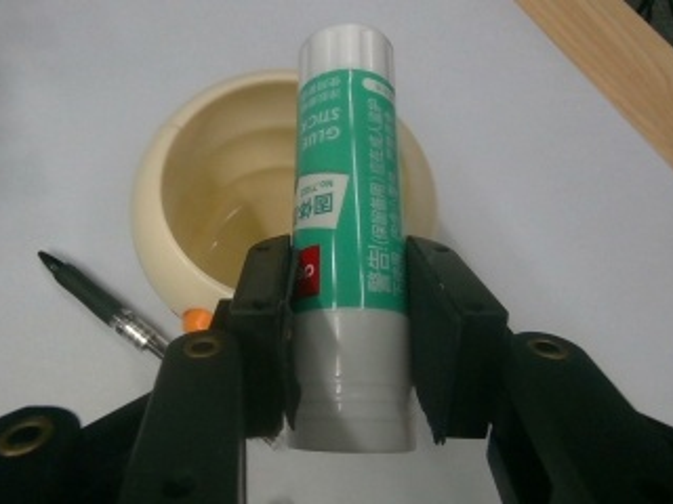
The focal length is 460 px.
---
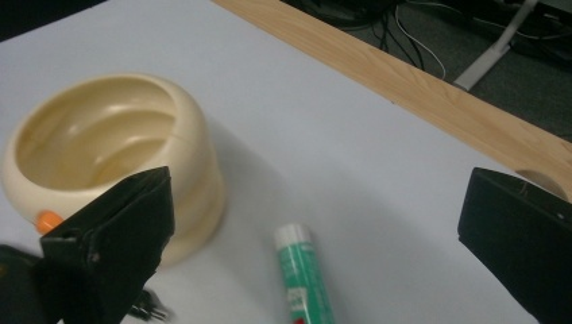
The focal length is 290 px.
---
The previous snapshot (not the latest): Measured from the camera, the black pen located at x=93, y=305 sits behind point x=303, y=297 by 12.8 cm.
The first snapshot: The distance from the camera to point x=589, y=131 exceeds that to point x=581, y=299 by 3.9 cm.
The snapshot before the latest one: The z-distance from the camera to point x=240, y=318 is 6.9 cm.
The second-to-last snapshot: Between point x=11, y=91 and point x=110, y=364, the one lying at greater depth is point x=11, y=91.
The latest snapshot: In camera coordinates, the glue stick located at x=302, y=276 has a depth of 18.2 cm.
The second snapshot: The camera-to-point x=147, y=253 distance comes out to 7.3 cm.
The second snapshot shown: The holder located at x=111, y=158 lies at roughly 21.7 cm from the camera.
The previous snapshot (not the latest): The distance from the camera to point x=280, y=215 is 24.0 cm.
